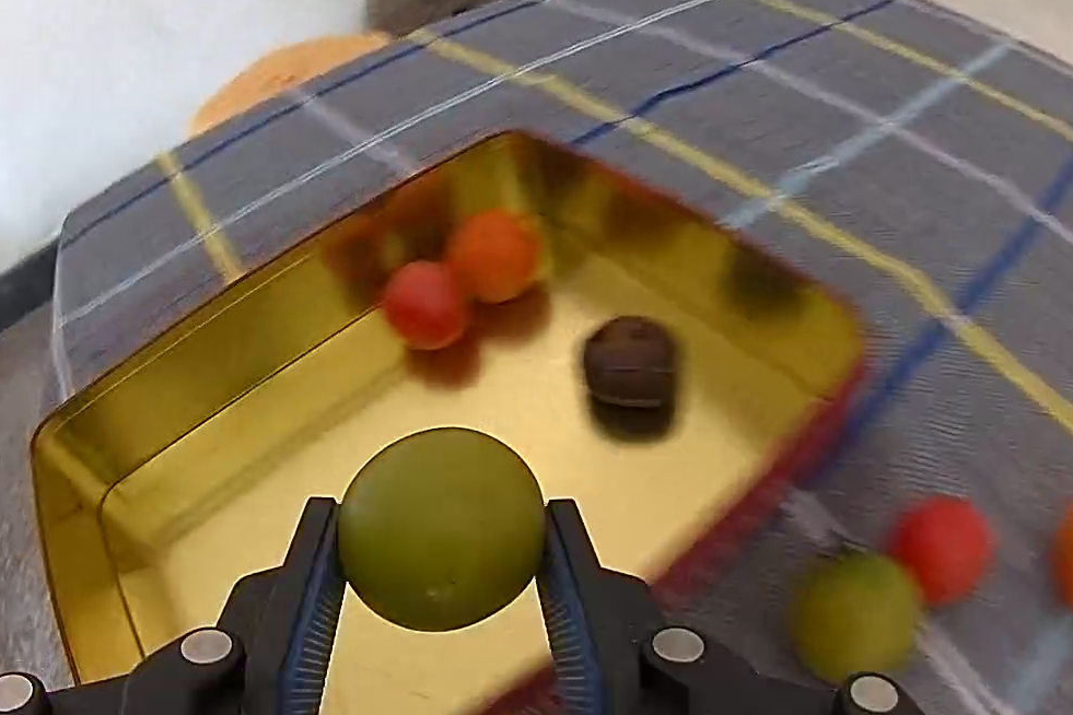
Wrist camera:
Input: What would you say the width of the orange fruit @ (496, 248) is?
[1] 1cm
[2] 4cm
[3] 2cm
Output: 2
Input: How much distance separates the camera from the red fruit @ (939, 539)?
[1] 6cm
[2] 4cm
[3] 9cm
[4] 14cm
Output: 4
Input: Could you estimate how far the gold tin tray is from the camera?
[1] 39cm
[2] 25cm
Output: 2
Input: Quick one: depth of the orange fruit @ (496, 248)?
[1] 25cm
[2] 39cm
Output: 1
